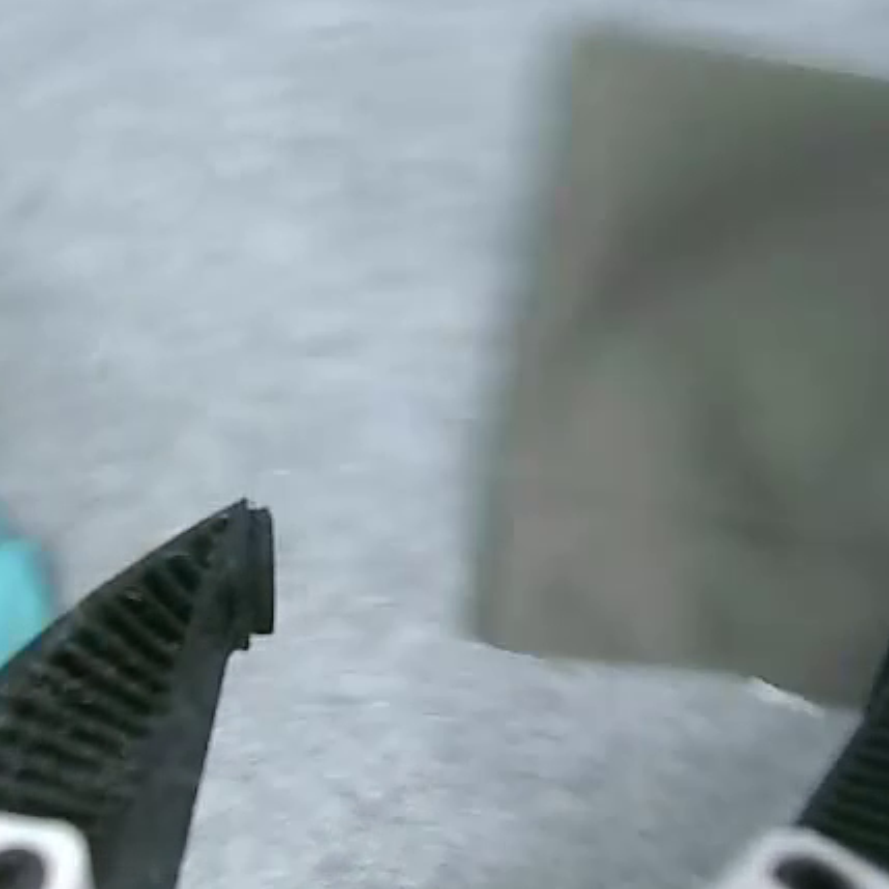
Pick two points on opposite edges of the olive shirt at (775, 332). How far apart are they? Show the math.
True size: about 15.8 cm
Edge pixels: (718, 669), (820, 68)
Apparent size = sqrt((820 - 718)^2 + (669 - 68)^2) = 610 px
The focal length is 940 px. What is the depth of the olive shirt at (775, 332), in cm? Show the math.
Distance = focal length * true size / apparent size = 940 * 15.8 / 610 = 24.3 cm
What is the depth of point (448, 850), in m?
0.279
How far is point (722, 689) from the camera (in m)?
0.266
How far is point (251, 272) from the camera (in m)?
0.242
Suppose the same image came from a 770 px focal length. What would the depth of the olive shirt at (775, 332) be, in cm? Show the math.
Distance = focal length * true size / apparent size = 770 * 15.8 / 610 = 19.9 cm
